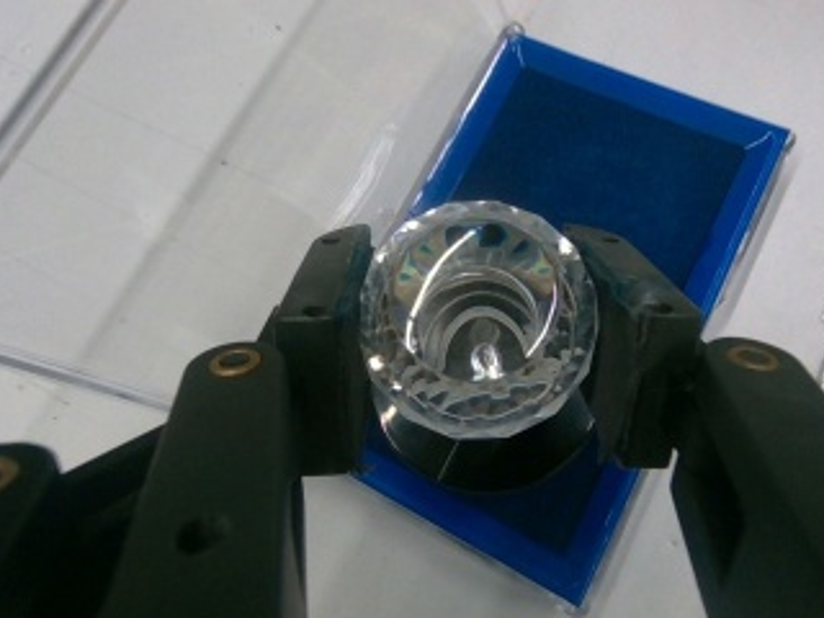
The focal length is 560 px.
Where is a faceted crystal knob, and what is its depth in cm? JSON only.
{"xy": [477, 292], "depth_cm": 9.6}
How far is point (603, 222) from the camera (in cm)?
14.9
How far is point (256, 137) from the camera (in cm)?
18.5
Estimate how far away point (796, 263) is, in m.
0.154
